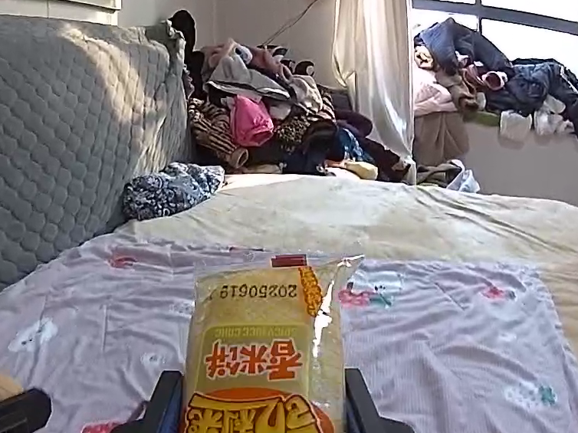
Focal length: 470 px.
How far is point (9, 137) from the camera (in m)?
0.915
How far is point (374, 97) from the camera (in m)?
2.316
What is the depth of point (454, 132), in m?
2.472
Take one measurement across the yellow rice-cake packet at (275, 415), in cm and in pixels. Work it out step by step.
Physical span: about 3.6 cm
Edges: (183, 410), (343, 419)
Span in the image = sqrt((343 - 183)^2 + (419 - 410)^2) = 160 px
